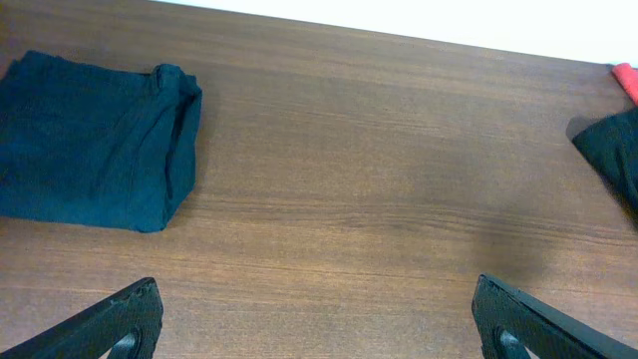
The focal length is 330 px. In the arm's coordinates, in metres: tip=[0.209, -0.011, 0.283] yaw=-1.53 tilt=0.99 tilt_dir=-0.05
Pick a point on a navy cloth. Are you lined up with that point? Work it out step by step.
Navy cloth: pixel (101, 124)
Going straight down, the gripper lands at: (282, 347)
Gap right in the picture ~ -0.244 m
Gap up in the picture ~ 0.242 m
Picture right, in the arm's axes = (cos(yaw), sin(yaw)) = (cos(-1.53), sin(-1.53)) = (0.041, -0.999)
Picture up, in the arm's axes = (-sin(yaw), cos(yaw)) = (0.999, 0.041)
Move = gap right * picture right + gap up * picture up = -0.244 * (0.041, -0.999) + 0.242 * (0.999, 0.041) = (0.232, 0.254) m
Target = tip + move = (0.209, -0.011) + (0.232, 0.254) = (0.441, 0.243) m
Length of the move = sqrt(0.232**2 + 0.254**2) = 0.344 m
Lined up (within 0.02 m)? 0.344 >= 0.02, so no
